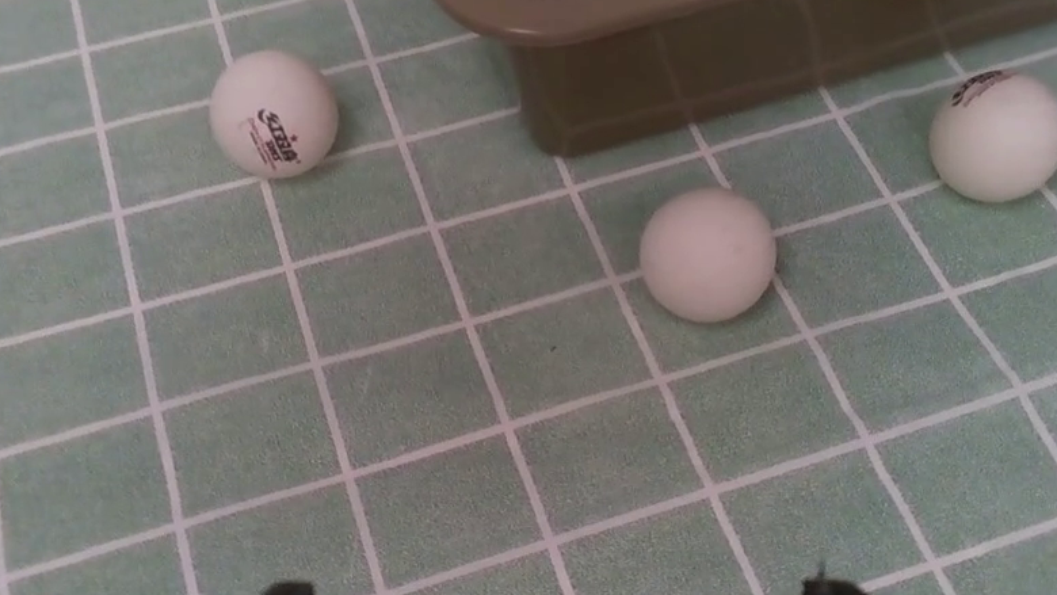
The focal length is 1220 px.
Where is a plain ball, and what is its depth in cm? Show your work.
Pixel: (710, 235)
Edges: (643, 270), (774, 241)
Span in pixels = √((774 - 643)² + (270 - 241)²) = 134 px
Actual span ≈ 3.8 cm
Depth = focal length · actual span / span in pixels = 1220 · 3.8 / 134 = 34.6 cm
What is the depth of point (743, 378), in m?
0.363
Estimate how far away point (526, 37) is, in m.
0.315
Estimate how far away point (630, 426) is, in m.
0.355
